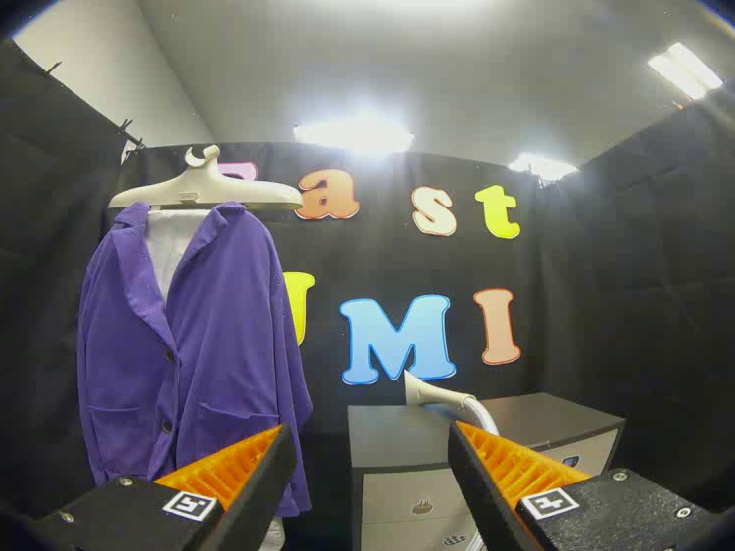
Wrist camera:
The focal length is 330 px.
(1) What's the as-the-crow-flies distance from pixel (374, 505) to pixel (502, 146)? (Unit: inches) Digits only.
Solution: 155.3
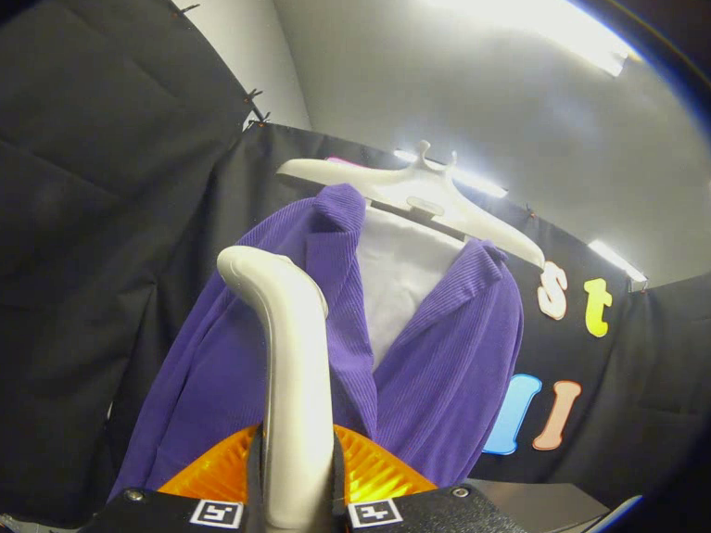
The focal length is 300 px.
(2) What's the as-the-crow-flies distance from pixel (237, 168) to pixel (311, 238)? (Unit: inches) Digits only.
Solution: 37.1
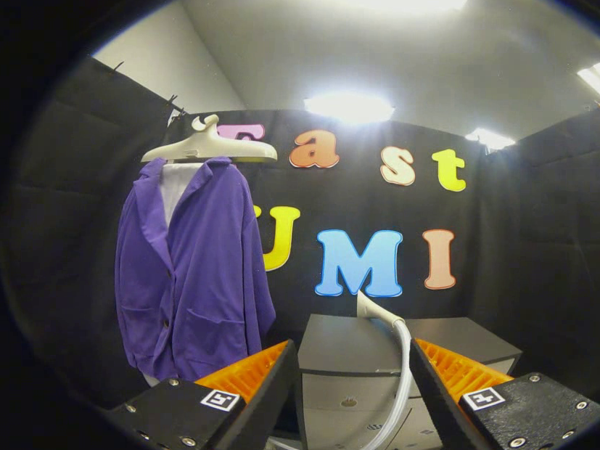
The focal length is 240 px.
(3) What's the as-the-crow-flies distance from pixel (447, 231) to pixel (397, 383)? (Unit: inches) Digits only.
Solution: 33.1
